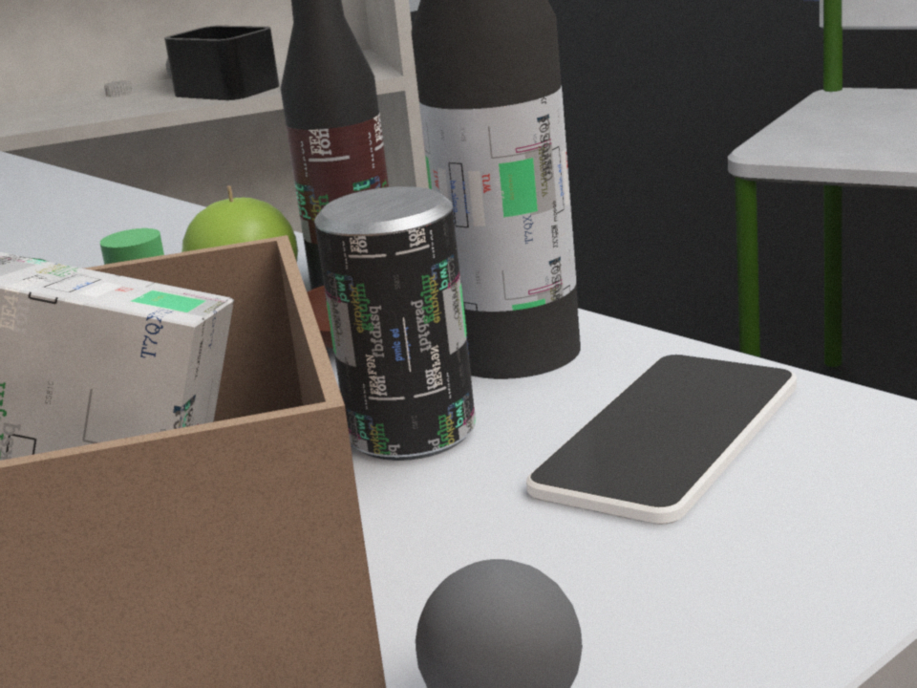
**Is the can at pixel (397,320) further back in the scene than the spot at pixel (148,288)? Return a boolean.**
true

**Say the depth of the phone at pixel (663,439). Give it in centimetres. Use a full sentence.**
The phone at pixel (663,439) appears at a camera distance of 64.7 cm.

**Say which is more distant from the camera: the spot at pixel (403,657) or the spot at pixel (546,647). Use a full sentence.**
Between the spot at pixel (403,657) and the spot at pixel (546,647), the object deeper in the scene is the spot at pixel (403,657).

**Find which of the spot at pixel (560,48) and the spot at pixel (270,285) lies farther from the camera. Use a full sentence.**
Between the spot at pixel (560,48) and the spot at pixel (270,285), the one lying at greater depth is the spot at pixel (560,48).

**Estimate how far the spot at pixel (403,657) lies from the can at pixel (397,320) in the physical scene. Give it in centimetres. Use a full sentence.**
The 3D distance between the can at pixel (397,320) and the spot at pixel (403,657) comes to 17.8 cm.

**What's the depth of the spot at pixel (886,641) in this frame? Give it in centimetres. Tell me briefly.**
The spot at pixel (886,641) sits 49.8 cm from the camera.

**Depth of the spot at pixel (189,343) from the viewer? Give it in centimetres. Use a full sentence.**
In this image, the depth of the spot at pixel (189,343) is roughly 47.2 cm.

